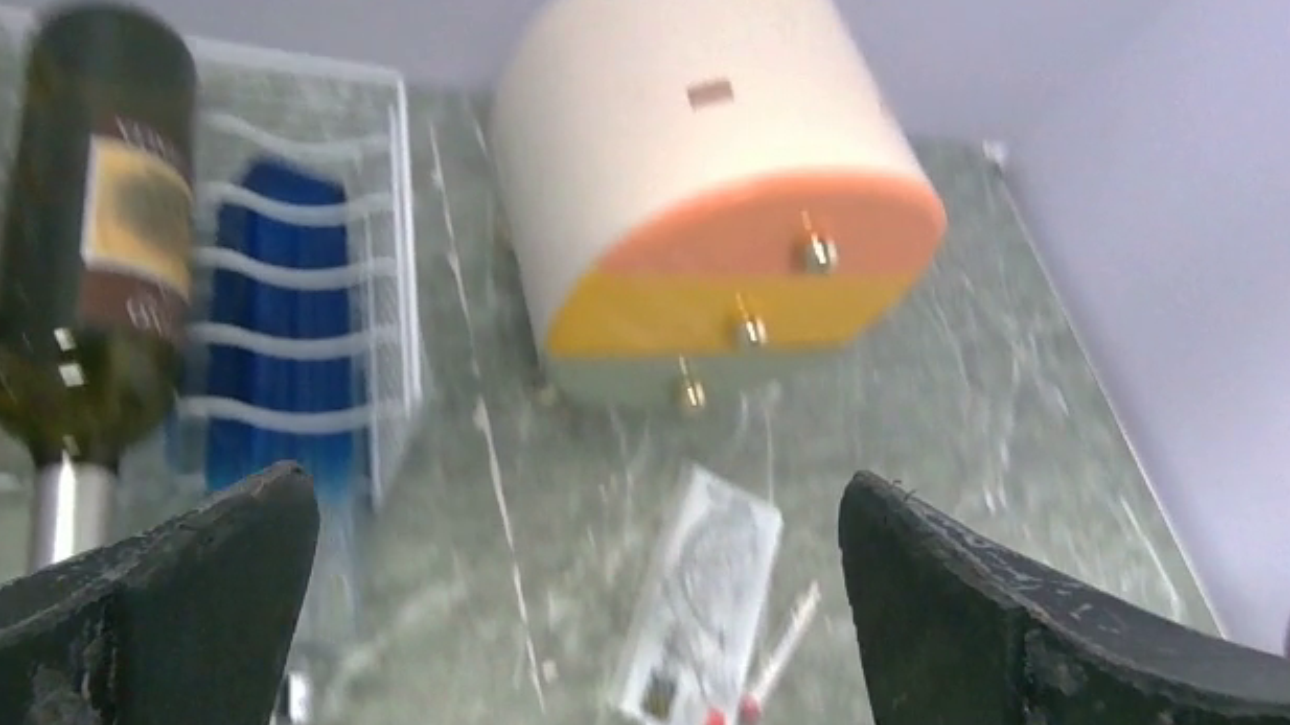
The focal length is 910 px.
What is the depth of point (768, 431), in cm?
66.8
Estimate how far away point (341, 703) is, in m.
0.477
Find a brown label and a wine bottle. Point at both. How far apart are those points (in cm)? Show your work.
Brown label: pixel (136, 170), depth ≈ 38.1 cm
Wine bottle: pixel (82, 364), depth ≈ 34.6 cm
Offset across the image ≈ 8.3 cm
Depth offset = 38.1 - 34.6 = 3.5 cm
Distance = √(offset across the image² + depth offset²) = √(8.3² + 3.5²) = 9.0 cm
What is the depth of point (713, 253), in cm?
45.3
